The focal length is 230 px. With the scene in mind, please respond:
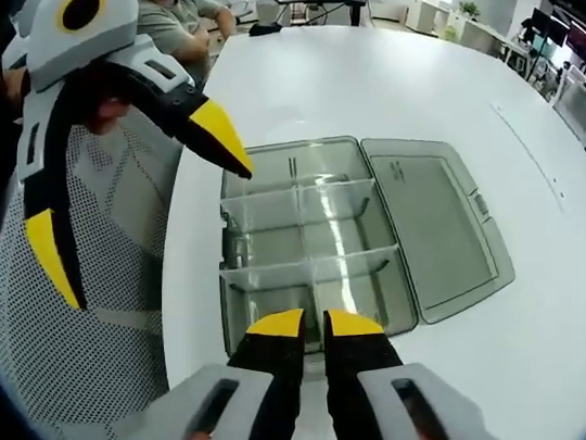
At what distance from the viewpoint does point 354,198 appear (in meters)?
0.176

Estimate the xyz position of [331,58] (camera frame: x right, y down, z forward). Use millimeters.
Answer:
(75, -333, 382)

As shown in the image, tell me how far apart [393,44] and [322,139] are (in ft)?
1.786

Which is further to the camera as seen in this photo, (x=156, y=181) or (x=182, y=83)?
(x=156, y=181)

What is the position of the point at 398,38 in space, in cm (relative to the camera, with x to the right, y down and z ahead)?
(31.7, -55.6, 48.3)

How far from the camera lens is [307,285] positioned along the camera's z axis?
17.7cm

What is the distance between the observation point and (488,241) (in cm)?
15.4

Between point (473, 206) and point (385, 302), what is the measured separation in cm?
13.0

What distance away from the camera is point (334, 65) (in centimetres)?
36.2

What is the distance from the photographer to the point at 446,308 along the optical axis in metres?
0.127

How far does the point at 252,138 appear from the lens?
0.265 meters

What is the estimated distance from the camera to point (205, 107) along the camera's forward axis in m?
0.109

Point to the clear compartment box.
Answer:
[311, 253]

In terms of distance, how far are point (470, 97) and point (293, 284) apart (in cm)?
49.1

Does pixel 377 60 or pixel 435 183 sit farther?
pixel 377 60

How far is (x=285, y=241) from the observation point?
0.197 meters

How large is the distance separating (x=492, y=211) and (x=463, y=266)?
0.109m

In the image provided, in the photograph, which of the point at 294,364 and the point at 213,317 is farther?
the point at 213,317
